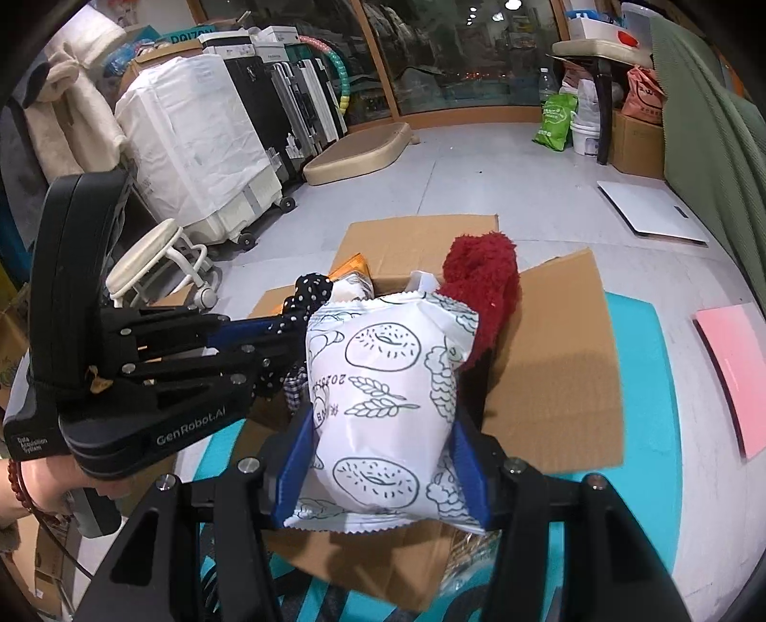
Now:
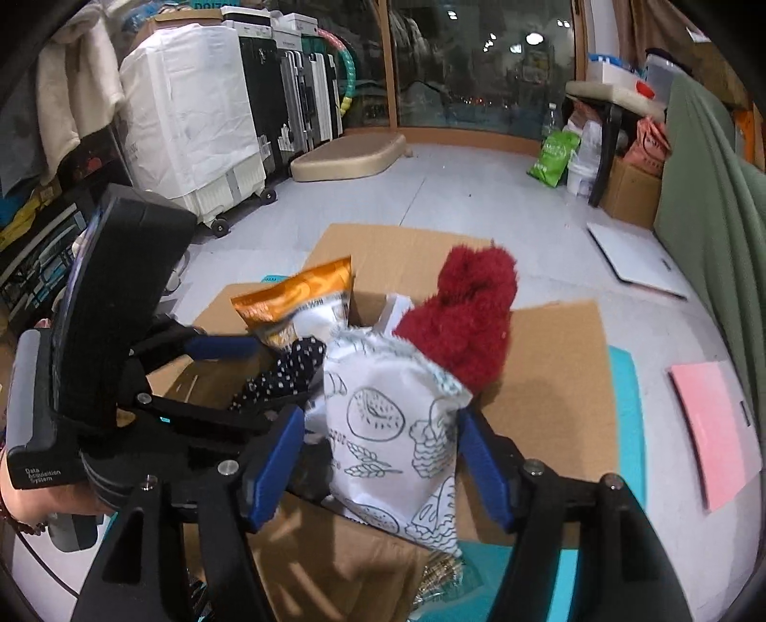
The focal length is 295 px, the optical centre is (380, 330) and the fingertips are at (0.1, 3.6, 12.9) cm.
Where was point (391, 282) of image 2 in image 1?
[412, 265]
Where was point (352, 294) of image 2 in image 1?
[374, 282]
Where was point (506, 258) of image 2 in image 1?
[500, 237]
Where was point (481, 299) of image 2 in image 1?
[475, 274]
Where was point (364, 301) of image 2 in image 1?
[388, 285]
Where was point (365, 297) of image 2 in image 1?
[389, 282]
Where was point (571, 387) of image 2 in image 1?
[576, 339]
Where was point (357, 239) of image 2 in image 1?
[377, 233]
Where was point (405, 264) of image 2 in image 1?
[423, 247]
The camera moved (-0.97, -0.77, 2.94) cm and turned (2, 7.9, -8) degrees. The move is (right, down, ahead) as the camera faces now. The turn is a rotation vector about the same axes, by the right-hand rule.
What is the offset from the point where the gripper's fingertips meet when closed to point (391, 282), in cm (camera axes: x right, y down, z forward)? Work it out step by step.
Same point in image 1: (412, 265)
Lens distortion: small
Corrected for the turn = (412, 265) rotated by (-2, -7.9, 8) degrees = (379, 278)
Parallax in x = 379 − 391 = -12 px
Pixels from centre = 379 − 380 = -1 px
Depth = (focal length × move right − pixels from centre × move ahead) / parallax = (295 × (-0.97) − (-1) × 2.94) / (-12) = (-286.15 − (-2.94)) / (-12) = -283.21 / (-12) = 23.6 cm
Right of the camera = (x − centre x) × depth / focal length = (391 − 380) × 23.6 / 295 = 0.9 cm
Down from the camera = (y − centre y) × depth / focal length = (282 − 330) × 23.6 / 295 = -3.8 cm
Offset = (right, down, depth) − fingertips = (0.9, -3.8, 23.6) − (0.1, 3.6, 12.9) = (0.8, -7.4, 10.7) cm
Between the fingers? no
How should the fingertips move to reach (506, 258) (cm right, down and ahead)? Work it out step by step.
Same point in image 1: (500, 237)
Lens distortion: too large to triangulate
Depth by eye ≈ 14.9 cm
Right of the camera ≈ 7.0 cm
Down from the camera ≈ -4.0 cm
Offset = (right, down, depth) − fingertips = (7.0, -4.0, 14.9) − (0.1, 3.6, 12.9) = (6.9, -7.6, 2.0) cm
Between the fingers? no
